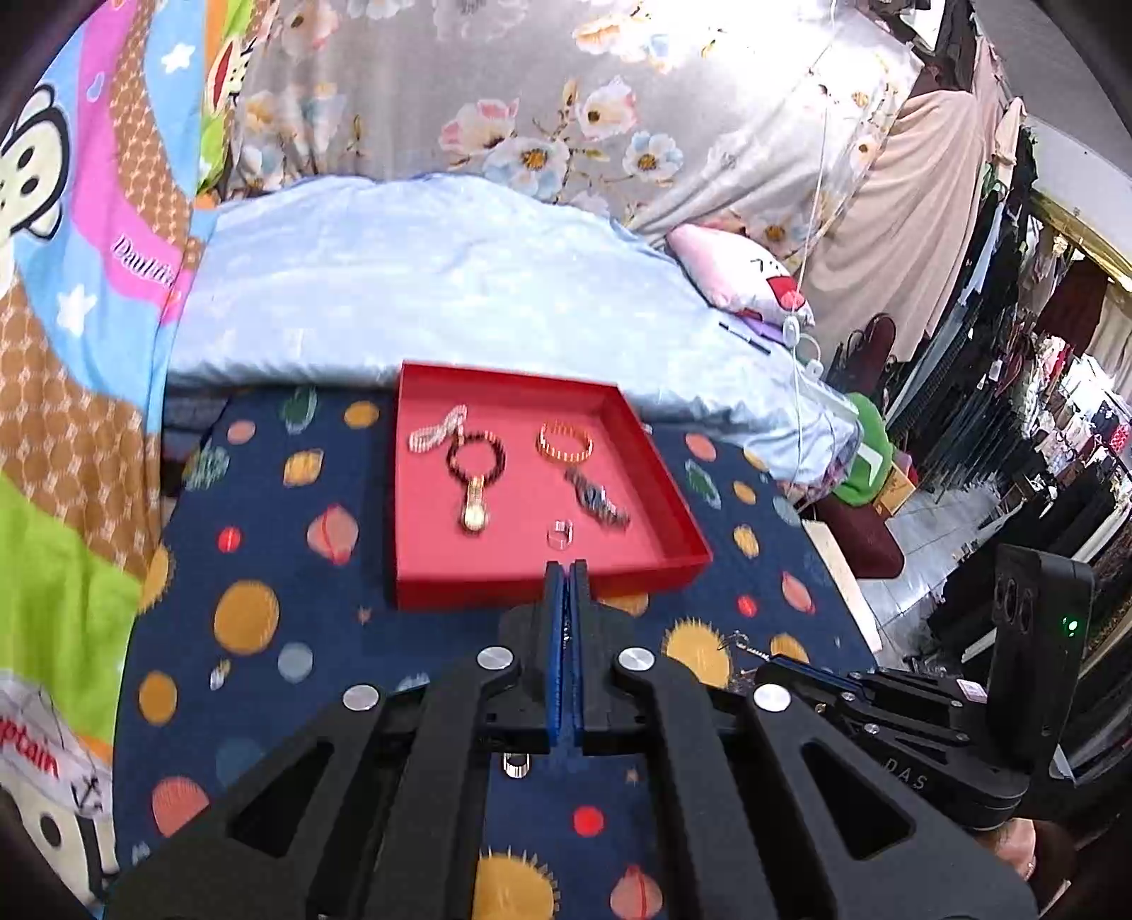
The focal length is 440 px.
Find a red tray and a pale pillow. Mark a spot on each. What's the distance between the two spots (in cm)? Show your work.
Red tray: pixel (516, 400), depth ≈ 46.6 cm
Pale pillow: pixel (736, 276), depth ≈ 98.2 cm
Offset in the image plane ≈ 63.4 cm
Depth offset = 98.2 − 46.6 = 51.6 cm
Total distance = √(offset in the image plane² + depth offset²) = √(63.4² + 51.6²) = 81.7 cm
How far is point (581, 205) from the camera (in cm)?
109.1
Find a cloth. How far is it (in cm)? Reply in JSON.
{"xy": [584, 812], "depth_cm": 20.5}
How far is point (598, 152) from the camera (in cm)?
95.0
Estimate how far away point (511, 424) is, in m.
0.456
